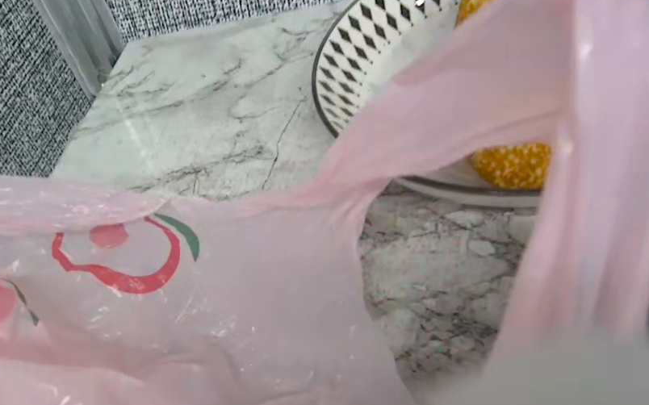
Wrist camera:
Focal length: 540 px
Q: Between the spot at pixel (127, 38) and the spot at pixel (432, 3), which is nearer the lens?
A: spot at pixel (432, 3)
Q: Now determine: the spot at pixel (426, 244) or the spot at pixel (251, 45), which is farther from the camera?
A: spot at pixel (251, 45)
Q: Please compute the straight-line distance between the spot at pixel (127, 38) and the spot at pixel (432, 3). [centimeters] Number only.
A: 30
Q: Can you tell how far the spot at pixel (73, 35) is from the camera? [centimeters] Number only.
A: 49
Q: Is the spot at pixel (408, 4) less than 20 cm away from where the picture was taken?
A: no
